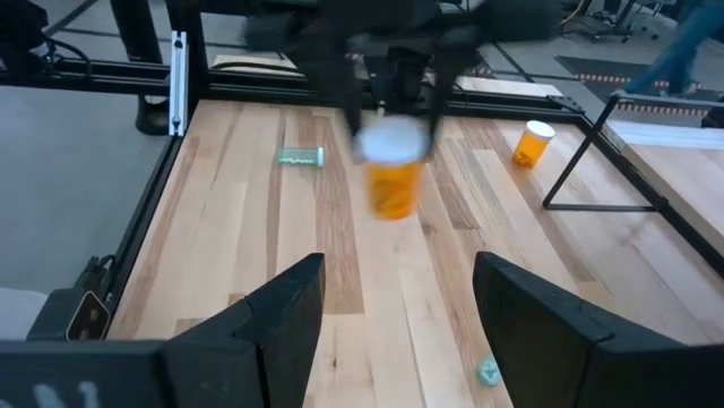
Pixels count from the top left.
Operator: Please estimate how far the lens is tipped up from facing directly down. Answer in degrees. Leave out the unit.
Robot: 47
